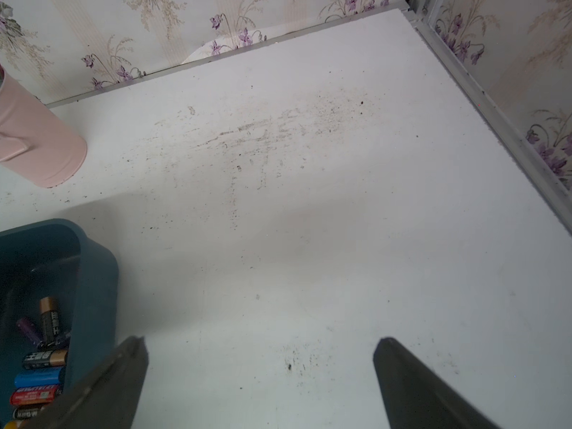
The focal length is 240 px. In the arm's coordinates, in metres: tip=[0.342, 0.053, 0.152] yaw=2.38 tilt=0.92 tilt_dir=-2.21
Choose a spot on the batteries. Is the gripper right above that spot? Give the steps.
Batteries: at (41, 378)
Going straight down, the gripper lands at: (279, 342)
Offset right in the picture: about -0.228 m
Offset up in the picture: about -0.031 m
Picture right, in the arm's axes = (cos(yaw), sin(yaw)) = (cos(2.38), sin(2.38)) = (-0.724, 0.690)
Picture up, in the arm's axes = (-sin(yaw), cos(yaw)) = (-0.690, -0.724)
Move = offset right * picture right + offset up * picture up = -0.228 * (-0.724, 0.690) + (-0.031) * (-0.690, -0.724) = (0.186, -0.135) m
Goal = tip + move = (0.342, 0.053) + (0.186, -0.135) = (0.528, -0.082) m
Distance to move = sqrt(0.186^2 + (-0.135)^2) = 0.230 m
Lined up (within 0.02 m)? 0.230 >= 0.02, so no
